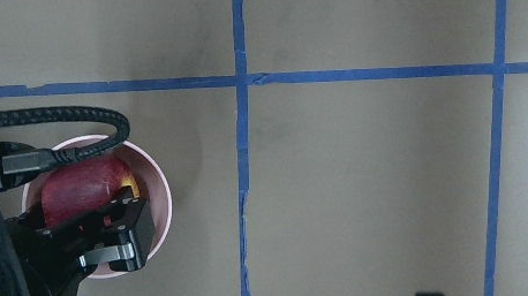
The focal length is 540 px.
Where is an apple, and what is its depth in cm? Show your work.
Location: (81, 188)
Edge pixels: (41, 202), (130, 170)
Size in the image = √((130 − 41)² + (202 − 170)²) = 95 px
Actual size ≈ 7.4 cm
Depth = focal length × actual size / size in the image = 540 × 7.4 / 95 = 42.1 cm
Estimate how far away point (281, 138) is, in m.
0.482
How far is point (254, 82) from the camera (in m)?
0.473
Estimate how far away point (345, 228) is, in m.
0.497
